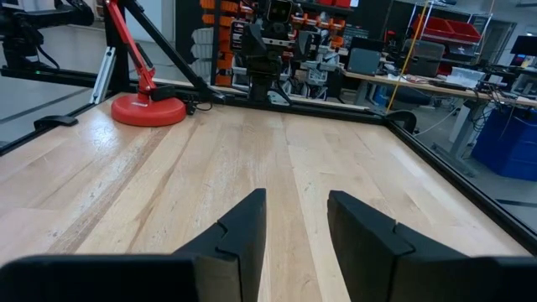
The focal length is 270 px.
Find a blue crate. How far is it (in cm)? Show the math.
Pixel: (506, 152)
Opposite edges: (504, 110), (504, 175)
Size in pixels = 175 − 110 = 65 px
Real size ≈ 66.4 cm
Depth = focal length × real size ÷ size in pixels = 270 × 66.4 ÷ 65 = 275.8 cm
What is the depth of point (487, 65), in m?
2.828
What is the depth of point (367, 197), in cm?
42.1
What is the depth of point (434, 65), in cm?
296.2
